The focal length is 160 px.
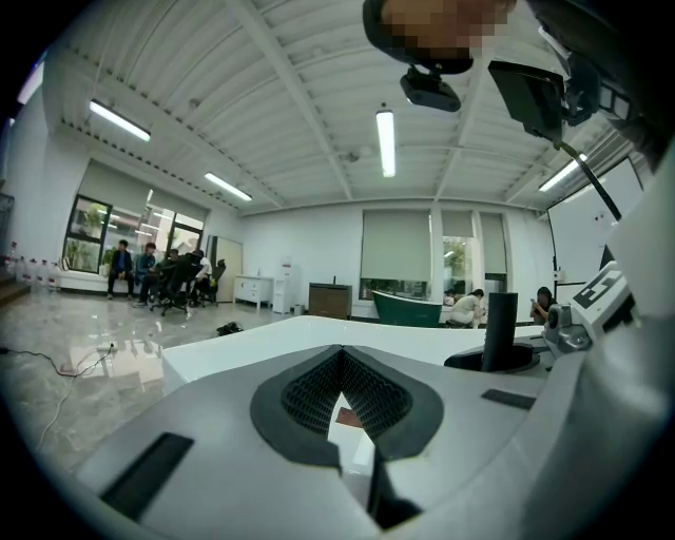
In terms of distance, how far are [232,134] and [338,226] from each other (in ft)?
9.039

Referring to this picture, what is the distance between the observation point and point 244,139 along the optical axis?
190.0 cm

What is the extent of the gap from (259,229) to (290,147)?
8.877 ft

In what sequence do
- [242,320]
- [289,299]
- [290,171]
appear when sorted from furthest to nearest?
[289,299]
[290,171]
[242,320]

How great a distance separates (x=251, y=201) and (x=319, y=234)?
7.624 feet

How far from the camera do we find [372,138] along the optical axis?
6.356 ft

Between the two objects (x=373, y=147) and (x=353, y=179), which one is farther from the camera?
(x=353, y=179)

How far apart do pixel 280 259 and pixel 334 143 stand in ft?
9.611

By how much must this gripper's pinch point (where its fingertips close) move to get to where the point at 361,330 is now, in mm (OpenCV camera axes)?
(97, 267, 671)

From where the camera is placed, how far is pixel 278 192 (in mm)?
3567

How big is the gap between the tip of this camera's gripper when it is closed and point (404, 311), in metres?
2.619

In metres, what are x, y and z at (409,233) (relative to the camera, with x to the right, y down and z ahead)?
(1.533, -0.772, 3.343)

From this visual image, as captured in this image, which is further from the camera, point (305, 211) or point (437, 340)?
point (305, 211)

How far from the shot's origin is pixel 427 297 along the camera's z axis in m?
3.147

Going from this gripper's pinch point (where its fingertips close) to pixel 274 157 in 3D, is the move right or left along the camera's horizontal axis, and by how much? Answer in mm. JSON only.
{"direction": "left", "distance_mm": 1186}

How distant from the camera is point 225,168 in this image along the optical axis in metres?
2.273

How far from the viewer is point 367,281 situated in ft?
11.468

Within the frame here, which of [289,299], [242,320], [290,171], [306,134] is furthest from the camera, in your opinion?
[289,299]

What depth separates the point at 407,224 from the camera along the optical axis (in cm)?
337.0

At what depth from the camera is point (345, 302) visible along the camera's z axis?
2.866 m

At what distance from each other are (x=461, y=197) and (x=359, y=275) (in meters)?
2.819

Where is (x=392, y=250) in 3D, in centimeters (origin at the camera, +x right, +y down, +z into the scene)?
(114.9, -39.2, 340.7)

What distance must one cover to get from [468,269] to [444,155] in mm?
2372

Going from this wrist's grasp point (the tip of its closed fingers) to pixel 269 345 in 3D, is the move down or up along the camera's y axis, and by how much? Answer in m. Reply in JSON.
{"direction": "down", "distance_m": 0.252}

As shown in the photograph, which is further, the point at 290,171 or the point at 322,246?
the point at 322,246

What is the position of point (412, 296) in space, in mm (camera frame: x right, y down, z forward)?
(1552, 619, 3232)

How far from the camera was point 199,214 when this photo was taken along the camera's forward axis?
3.472 meters
